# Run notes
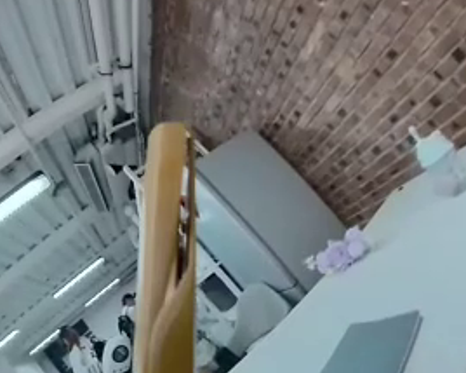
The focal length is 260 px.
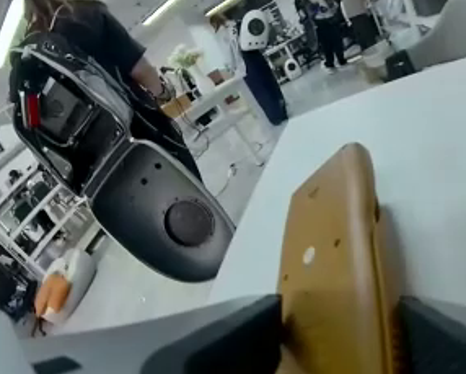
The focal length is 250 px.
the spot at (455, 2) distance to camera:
53 centimetres
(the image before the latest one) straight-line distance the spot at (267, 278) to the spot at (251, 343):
43 centimetres
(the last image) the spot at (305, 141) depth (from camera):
32 centimetres
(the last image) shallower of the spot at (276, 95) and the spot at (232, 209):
the spot at (232, 209)
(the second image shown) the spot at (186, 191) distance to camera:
84 centimetres
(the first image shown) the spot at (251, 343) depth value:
142 centimetres
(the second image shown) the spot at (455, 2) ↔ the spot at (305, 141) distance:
98 centimetres
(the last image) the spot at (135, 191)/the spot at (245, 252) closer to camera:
the spot at (245, 252)
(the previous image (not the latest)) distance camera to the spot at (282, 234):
143 centimetres
